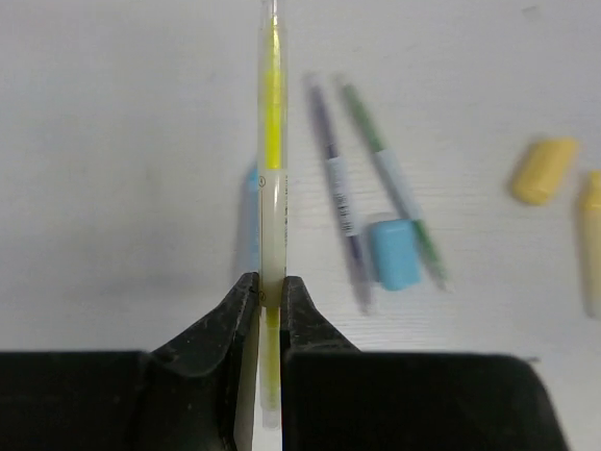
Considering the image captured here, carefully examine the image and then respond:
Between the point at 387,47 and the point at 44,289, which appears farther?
the point at 387,47

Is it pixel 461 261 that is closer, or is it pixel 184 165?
pixel 184 165

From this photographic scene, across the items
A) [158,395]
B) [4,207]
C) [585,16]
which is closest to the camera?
[158,395]

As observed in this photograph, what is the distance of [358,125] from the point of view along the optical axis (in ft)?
0.855

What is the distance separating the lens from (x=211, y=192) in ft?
0.801

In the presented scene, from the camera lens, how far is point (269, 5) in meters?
0.252

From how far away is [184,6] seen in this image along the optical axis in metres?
0.243

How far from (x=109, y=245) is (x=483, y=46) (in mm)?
271

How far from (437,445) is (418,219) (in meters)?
0.244

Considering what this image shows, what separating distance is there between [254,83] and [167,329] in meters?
0.157

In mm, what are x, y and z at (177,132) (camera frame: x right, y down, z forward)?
(-73, -55, 241)

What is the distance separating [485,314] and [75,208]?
0.878 ft

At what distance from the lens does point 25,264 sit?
22.5 cm

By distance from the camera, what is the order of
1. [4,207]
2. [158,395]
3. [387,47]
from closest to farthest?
[158,395]
[4,207]
[387,47]

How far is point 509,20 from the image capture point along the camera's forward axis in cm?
28.2

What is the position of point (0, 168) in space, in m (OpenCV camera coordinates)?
(-0.169, -0.032, 0.224)

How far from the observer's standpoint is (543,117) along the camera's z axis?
285 mm

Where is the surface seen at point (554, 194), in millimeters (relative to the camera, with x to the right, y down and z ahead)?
(175, -22, 286)

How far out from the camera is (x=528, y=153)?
0.927 feet

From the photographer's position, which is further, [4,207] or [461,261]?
[461,261]

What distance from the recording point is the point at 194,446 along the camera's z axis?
5.9cm

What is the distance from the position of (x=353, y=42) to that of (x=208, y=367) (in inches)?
9.61

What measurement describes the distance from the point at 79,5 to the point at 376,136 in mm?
190
